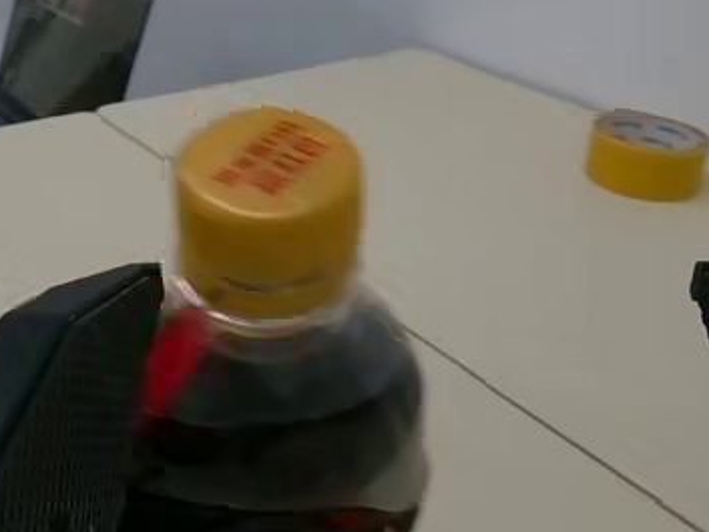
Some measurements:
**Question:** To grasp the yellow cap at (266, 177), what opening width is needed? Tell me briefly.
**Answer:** Around 2.7 cm, I'd say.

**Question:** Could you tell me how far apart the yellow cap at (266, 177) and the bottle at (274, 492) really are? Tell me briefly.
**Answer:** I get 5.2 cm.

